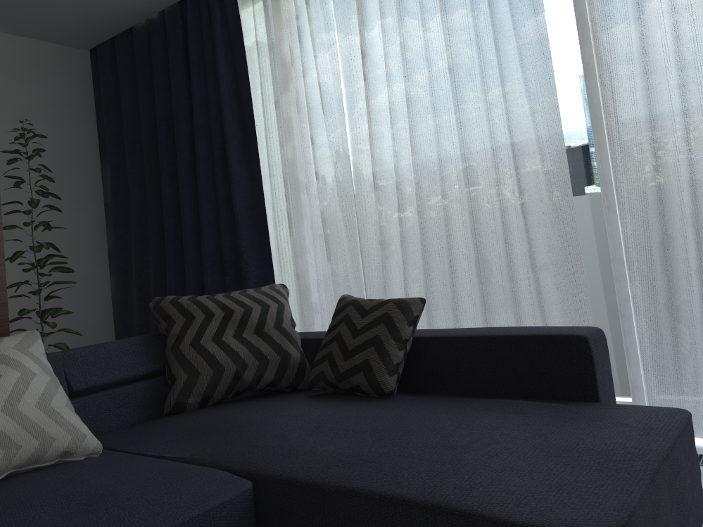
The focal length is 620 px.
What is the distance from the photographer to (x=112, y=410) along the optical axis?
2247 millimetres

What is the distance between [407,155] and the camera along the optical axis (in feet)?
10.0

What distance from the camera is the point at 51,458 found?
5.89ft

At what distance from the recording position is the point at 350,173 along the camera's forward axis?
10.6ft

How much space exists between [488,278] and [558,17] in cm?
118

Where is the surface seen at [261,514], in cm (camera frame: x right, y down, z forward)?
(-23, 63, 163)

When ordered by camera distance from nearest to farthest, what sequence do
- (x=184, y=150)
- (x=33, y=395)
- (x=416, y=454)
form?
1. (x=416, y=454)
2. (x=33, y=395)
3. (x=184, y=150)

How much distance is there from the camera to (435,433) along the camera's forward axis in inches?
66.4

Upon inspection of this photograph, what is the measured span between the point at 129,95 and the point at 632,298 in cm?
344

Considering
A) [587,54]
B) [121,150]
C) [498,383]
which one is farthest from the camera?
[121,150]

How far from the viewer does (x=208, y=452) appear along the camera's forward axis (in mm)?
1820

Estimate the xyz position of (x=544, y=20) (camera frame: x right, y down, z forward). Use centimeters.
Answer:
(82, -103, 255)

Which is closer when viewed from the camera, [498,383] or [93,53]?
[498,383]

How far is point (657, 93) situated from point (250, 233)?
7.36 ft

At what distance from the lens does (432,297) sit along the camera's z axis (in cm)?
297

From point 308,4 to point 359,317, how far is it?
6.15 ft

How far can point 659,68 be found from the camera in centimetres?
227

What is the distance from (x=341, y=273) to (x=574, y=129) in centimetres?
137

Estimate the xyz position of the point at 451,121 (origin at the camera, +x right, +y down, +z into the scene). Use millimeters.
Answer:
(474, -674, 2903)

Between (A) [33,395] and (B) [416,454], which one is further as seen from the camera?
(A) [33,395]

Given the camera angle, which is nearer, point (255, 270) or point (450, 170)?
point (450, 170)

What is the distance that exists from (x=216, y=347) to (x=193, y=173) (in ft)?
5.94

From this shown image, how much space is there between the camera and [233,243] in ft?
12.3
